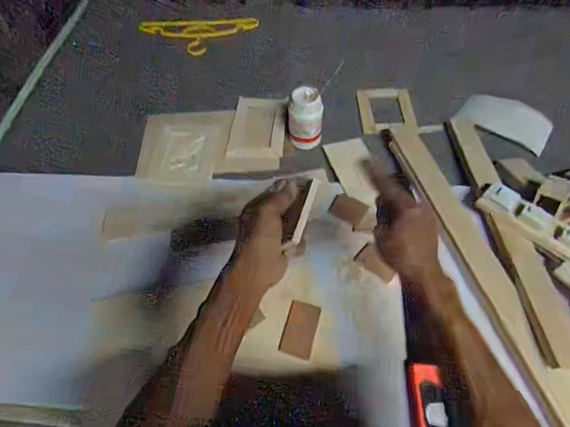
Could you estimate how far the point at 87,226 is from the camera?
570 mm

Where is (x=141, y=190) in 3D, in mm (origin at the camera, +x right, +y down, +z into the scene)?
(-278, -44, 645)

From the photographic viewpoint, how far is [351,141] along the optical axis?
2.682 feet

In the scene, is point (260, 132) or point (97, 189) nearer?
point (97, 189)

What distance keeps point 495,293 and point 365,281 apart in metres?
0.216

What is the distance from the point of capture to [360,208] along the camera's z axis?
0.682 meters

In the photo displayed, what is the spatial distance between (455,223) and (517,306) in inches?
6.82

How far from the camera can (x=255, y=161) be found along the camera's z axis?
2.558 feet

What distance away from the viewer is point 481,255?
0.604 meters

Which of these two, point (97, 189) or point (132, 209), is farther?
point (132, 209)

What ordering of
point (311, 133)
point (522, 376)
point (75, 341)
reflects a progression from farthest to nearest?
point (311, 133), point (75, 341), point (522, 376)

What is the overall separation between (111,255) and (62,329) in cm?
14.0

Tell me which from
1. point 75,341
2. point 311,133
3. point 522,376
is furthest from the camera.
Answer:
point 311,133

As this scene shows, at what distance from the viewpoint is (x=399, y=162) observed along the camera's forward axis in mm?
748

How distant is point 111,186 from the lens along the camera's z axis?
59.5cm

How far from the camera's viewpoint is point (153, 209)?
0.667m

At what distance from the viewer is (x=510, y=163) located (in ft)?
2.369

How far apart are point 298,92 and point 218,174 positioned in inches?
10.04

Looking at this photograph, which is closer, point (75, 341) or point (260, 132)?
point (75, 341)

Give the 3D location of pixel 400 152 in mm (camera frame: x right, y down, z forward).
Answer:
(265, -140, 762)

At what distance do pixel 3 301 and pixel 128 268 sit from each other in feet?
0.656

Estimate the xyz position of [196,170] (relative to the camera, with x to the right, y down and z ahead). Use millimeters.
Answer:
(-194, -95, 730)

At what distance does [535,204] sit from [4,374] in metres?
0.946
